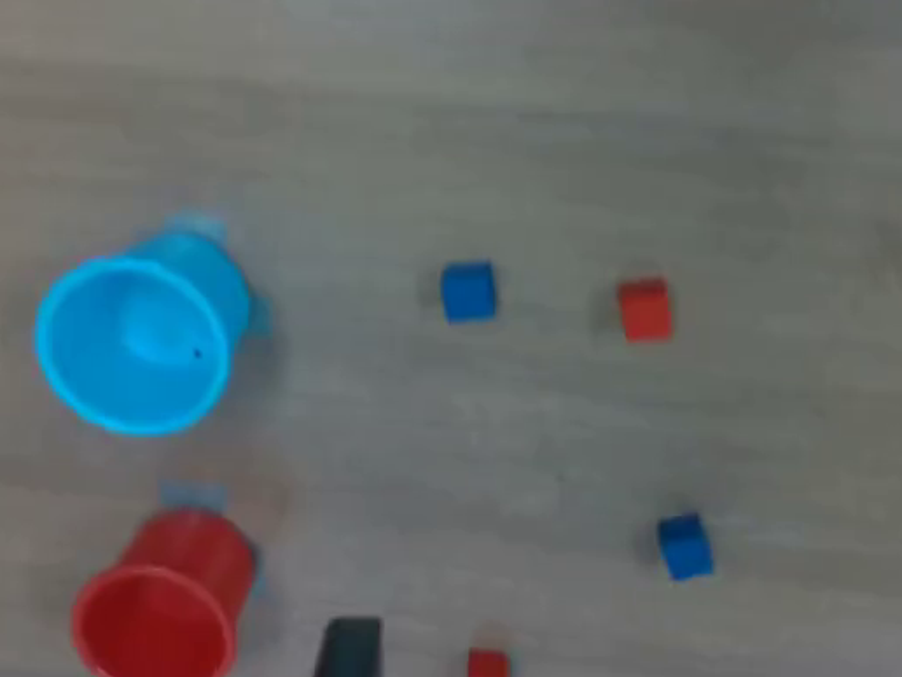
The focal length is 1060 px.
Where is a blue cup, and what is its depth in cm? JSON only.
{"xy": [140, 329], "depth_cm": 62.1}
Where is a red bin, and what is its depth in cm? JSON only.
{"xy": [156, 618], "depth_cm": 67.4}
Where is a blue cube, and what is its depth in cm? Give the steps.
Pixel: (465, 282)
Edges: (468, 263), (468, 321)
Size in pixels = 321 - 263 = 58 px
Real size: about 3.3 cm
Depth = focal length * real size / size in pixels = 1060 * 3.3 / 58 = 60.3 cm
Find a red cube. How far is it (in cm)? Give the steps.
Pixel: (645, 300)
Edges: (641, 280), (648, 340)
Size in pixels = sqrt((648 - 641)^2 + (340 - 280)^2) = 60 px
Real size: about 3.5 cm
Depth = focal length * real size / size in pixels = 1060 * 3.5 / 60 = 61.8 cm
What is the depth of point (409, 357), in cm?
61.8
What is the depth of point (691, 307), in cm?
59.5
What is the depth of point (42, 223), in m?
0.606
